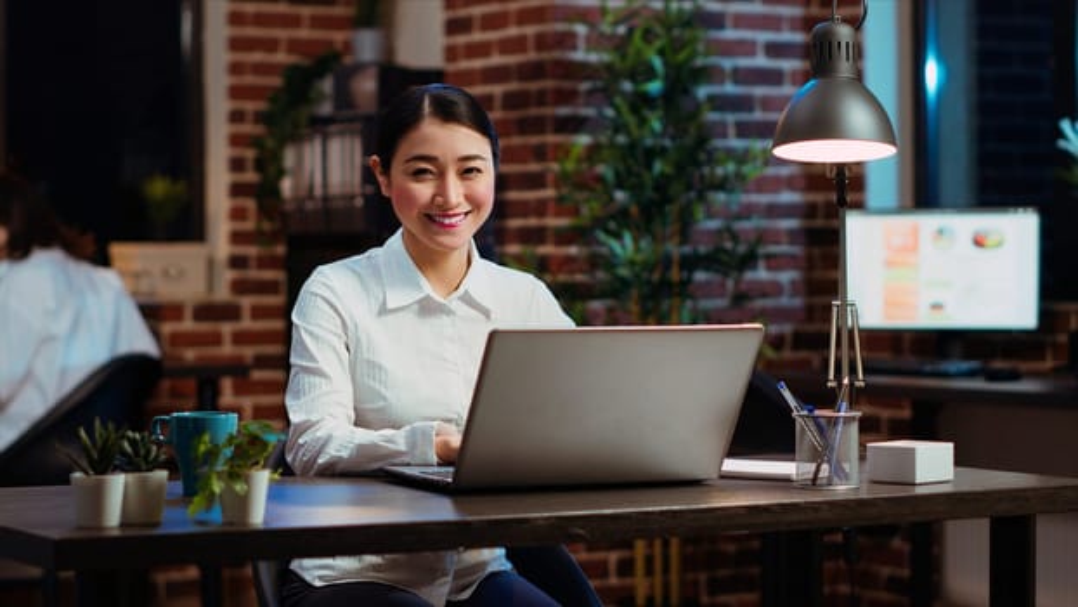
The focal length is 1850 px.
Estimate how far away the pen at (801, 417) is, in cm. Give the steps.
Edge pixels: (778, 381), (826, 449)
Real size across the line of sight ~ 10.5 cm
Apparent size = sqrt((826 - 778)**2 + (449 - 381)**2) = 83 px
Distance = focal length * real size / apparent size = 1850 * 10.5 / 83 = 234.0 cm
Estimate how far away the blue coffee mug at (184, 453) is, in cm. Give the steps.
Edge pixels: (151, 428), (238, 428)
Real size across the line of sight ~ 10.3 cm
Apparent size = 238 - 151 = 87 px
Distance = focal length * real size / apparent size = 1850 * 10.3 / 87 = 219.0 cm
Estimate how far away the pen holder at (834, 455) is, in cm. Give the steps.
Edge pixels: (827, 409), (827, 488)
Real size across the line of sight ~ 9.9 cm
Apparent size = 488 - 409 = 79 px
Distance = focal length * real size / apparent size = 1850 * 9.9 / 79 = 231.8 cm
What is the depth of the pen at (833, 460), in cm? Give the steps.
Edge pixels: (840, 397), (837, 478)
Real size across the line of sight ~ 10.0 cm
Apparent size = sqrt((840 - 837)**2 + (478 - 397)**2) = 81 px
Distance = focal length * real size / apparent size = 1850 * 10.0 / 81 = 228.4 cm
